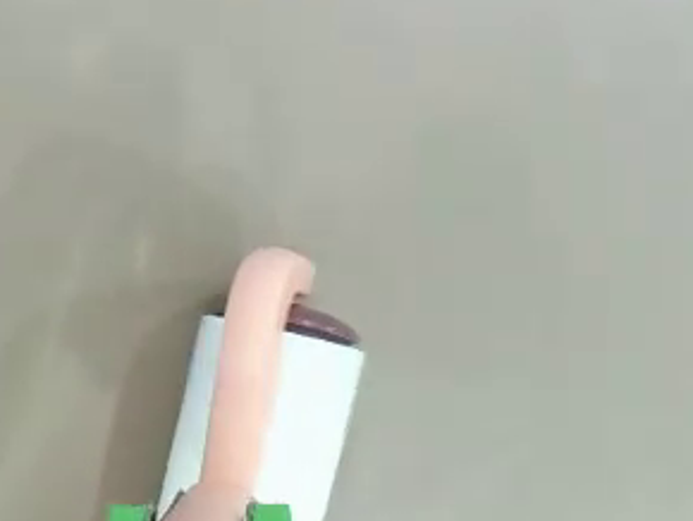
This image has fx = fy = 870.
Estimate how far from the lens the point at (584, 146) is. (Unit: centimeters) ~33.0 centimeters
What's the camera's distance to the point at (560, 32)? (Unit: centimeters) ~31.6 centimeters
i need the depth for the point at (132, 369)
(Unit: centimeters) ~23.2 centimeters
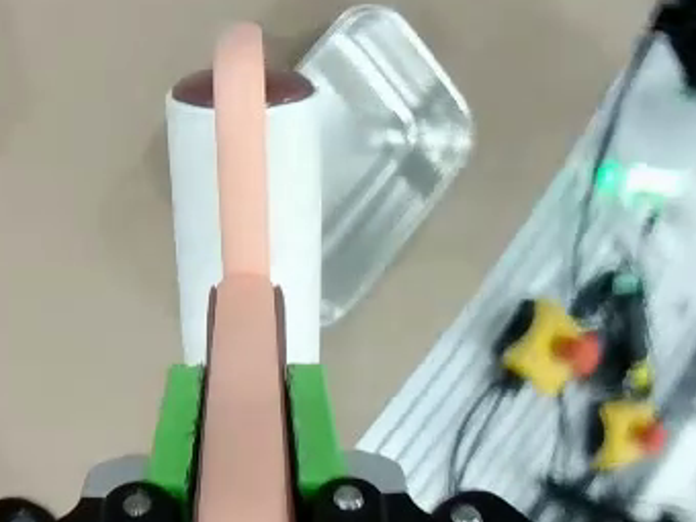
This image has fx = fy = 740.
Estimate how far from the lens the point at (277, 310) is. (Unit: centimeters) ~16.0 centimeters
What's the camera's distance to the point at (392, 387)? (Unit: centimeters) ~56.8 centimeters
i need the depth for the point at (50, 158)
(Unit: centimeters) ~40.9 centimeters
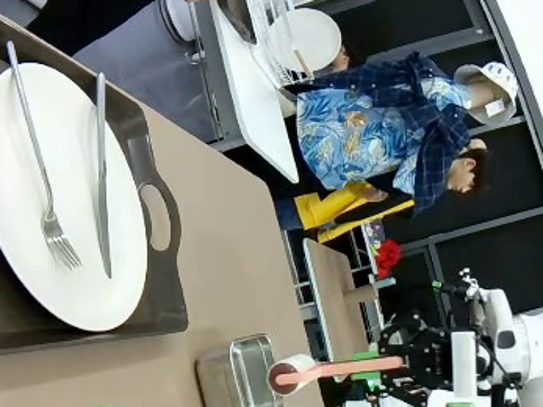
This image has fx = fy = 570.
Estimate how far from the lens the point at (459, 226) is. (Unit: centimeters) ~448.4 centimeters
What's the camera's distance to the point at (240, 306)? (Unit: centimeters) ~91.4 centimeters
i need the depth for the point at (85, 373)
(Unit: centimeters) ~47.1 centimeters
